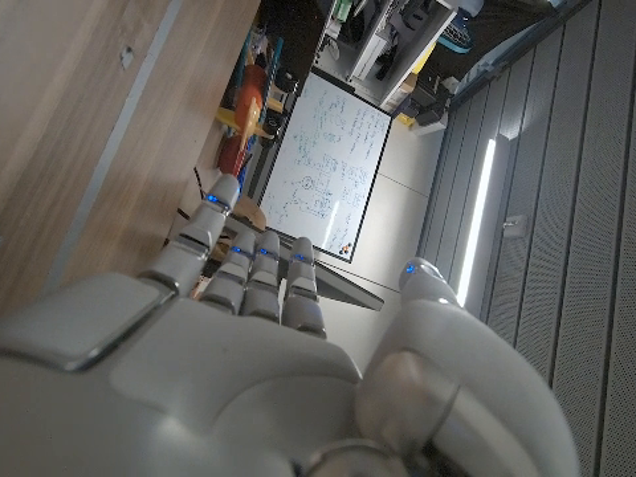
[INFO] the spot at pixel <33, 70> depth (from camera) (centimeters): 15.7
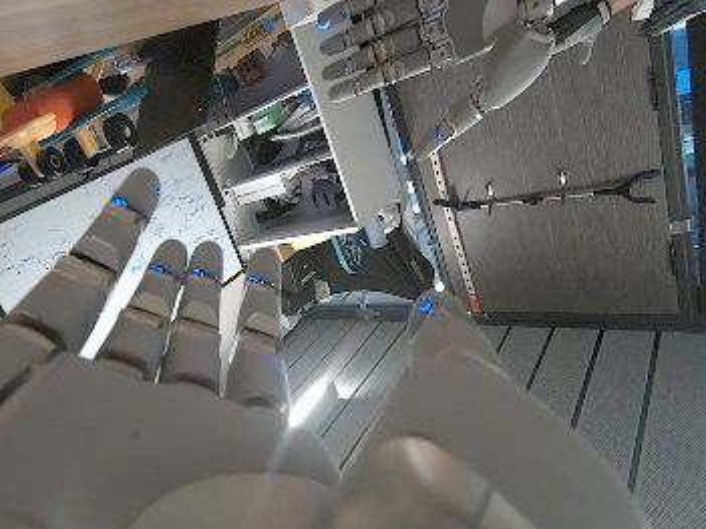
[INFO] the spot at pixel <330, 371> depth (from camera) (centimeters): 236.5
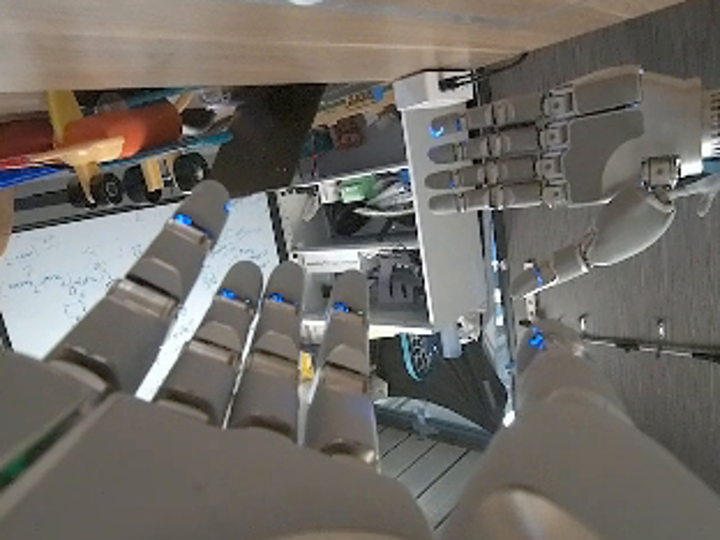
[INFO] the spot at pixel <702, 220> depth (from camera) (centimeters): 159.5
